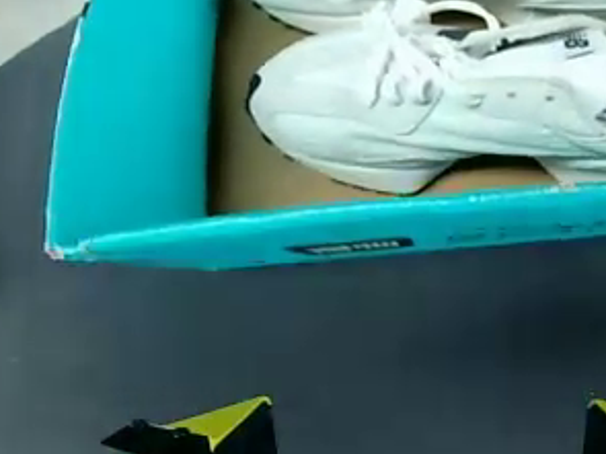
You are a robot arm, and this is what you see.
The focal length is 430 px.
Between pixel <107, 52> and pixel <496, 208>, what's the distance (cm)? 20.8 centimeters
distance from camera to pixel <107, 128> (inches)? 8.3 inches
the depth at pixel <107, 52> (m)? 0.207 meters
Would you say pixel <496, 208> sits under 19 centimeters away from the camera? yes
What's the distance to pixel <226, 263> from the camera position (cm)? 26.7 centimeters
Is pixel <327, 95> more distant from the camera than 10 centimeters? yes
